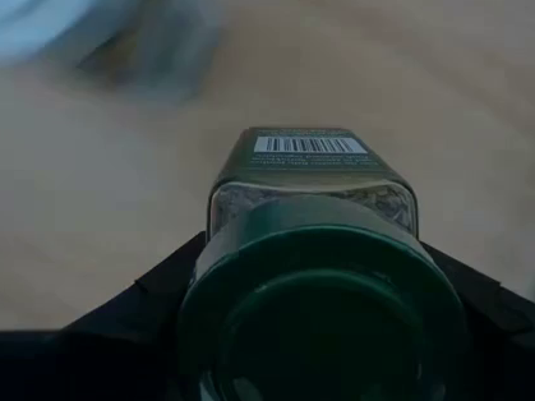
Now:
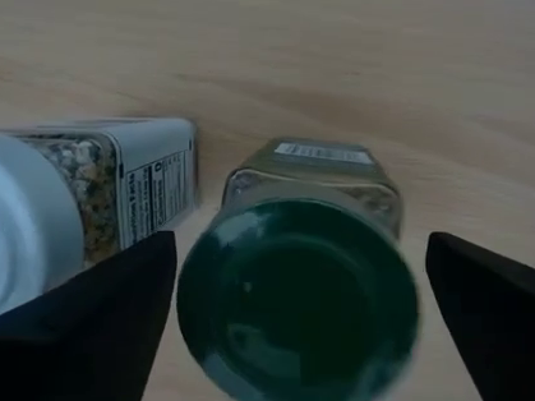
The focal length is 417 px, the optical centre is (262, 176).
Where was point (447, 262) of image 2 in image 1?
on the gripper
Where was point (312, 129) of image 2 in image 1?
[298, 18]
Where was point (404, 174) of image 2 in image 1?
[378, 80]
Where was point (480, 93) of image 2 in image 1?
[463, 14]
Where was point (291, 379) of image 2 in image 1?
moved
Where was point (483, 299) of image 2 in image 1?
on the gripper
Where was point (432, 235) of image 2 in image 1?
on the gripper
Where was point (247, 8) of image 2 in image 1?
out of view
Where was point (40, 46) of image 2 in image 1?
out of view
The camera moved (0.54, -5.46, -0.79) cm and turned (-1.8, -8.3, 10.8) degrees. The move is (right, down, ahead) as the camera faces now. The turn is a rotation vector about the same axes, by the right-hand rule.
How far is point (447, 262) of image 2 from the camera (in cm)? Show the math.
In image 1: it moves with the camera, so can't triangulate
Depth by eye ~ 9.6 cm
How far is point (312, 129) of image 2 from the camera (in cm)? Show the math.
In image 1: (298, 18)
Lens distortion: small
Corrected for the turn = (298, 18) rotated by (1.8, 8.3, -10.8) degrees = (328, -10)
Shift in y = -10 - 129 = -139 px
Pixels from centre = -10 - 176 = -186 px
Depth = (focal length * move down - pixels from centre * move ahead) / shift = (417 * (-5.46) - (-186) * (-0.79)) / (-139) = (-2276.82 - 146.94) / (-139) = -2423.76 / (-139) = 17.4 cm
